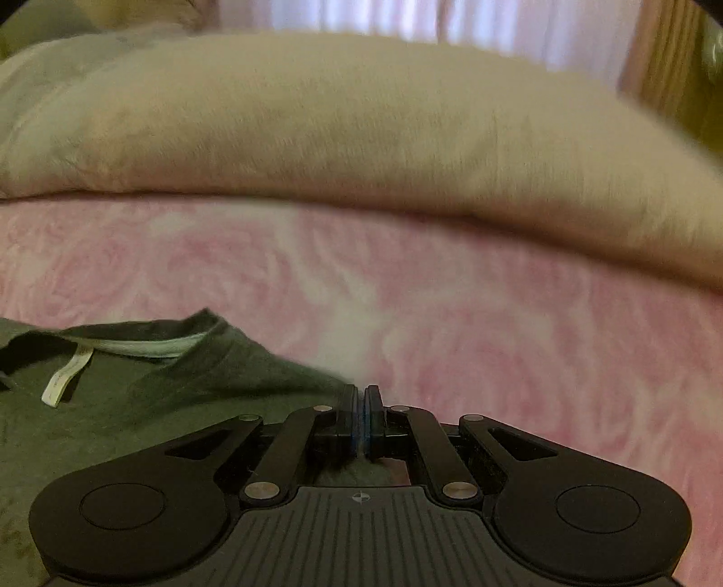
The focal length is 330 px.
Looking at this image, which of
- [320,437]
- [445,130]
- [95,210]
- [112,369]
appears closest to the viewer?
[320,437]

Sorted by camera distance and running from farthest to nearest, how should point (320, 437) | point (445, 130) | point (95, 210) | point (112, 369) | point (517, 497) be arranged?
point (95, 210) > point (445, 130) > point (112, 369) > point (320, 437) > point (517, 497)

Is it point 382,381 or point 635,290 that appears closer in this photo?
point 382,381

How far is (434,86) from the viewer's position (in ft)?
0.74

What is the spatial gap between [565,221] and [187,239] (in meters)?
0.28

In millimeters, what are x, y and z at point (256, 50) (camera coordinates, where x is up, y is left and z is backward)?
(304, 111, -289)

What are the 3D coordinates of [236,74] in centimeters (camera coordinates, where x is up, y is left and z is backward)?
(21.4, 10.5, -23.3)

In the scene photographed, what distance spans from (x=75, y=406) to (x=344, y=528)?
0.496ft

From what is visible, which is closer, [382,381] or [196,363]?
[196,363]

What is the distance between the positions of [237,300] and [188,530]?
0.518 feet

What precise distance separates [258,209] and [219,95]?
11.0 cm

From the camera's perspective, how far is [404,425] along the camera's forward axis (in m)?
0.09

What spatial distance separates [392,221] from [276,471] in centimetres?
21.4

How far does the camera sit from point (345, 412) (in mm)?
103

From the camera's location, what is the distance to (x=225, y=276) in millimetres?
202

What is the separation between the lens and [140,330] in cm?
14.4

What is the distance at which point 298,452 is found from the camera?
7.2cm

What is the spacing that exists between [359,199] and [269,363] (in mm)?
151

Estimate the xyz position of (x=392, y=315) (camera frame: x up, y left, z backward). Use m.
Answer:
(-0.002, -0.023, -0.191)

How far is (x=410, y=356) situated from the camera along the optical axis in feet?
0.57

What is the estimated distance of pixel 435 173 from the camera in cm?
21.3

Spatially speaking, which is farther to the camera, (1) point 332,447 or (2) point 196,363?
(2) point 196,363

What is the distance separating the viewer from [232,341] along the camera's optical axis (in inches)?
5.58
